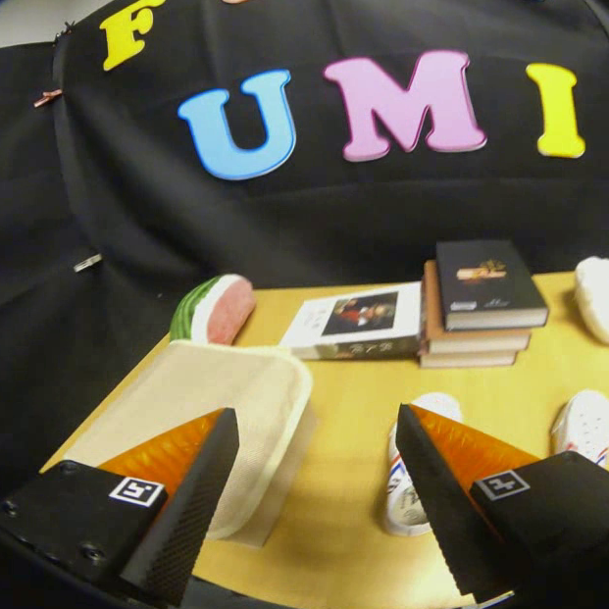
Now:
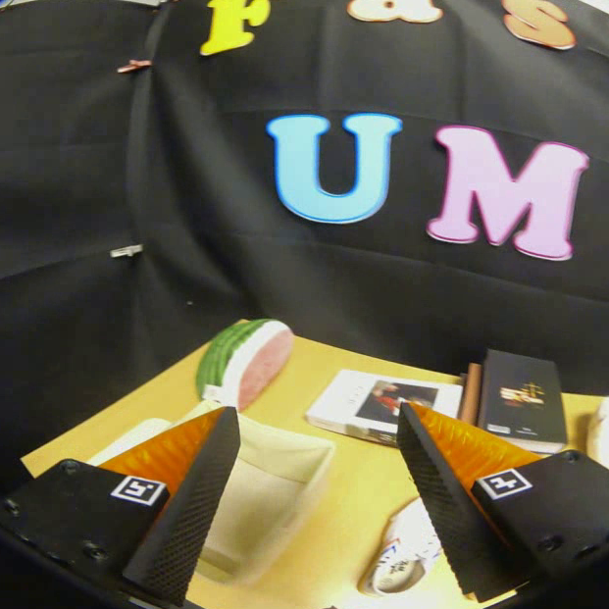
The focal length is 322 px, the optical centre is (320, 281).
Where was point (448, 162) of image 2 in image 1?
[342, 92]
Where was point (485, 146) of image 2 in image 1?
[370, 70]
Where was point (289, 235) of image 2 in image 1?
[225, 199]
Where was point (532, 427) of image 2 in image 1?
[501, 298]
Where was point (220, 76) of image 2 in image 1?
[125, 83]
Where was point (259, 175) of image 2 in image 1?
[182, 155]
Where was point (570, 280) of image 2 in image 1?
[497, 165]
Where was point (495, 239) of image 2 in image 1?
[408, 145]
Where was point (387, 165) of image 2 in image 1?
[289, 111]
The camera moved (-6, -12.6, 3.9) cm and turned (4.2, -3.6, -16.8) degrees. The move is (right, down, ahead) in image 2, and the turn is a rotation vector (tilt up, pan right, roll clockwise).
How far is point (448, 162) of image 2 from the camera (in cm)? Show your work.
Match in image 1: (342, 92)
Lens distortion: too large to triangulate
Depth by eye ≈ 66.9 cm
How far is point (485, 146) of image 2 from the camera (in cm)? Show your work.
Match in image 1: (370, 70)
Lens distortion: too large to triangulate
Depth by eye ≈ 61.8 cm
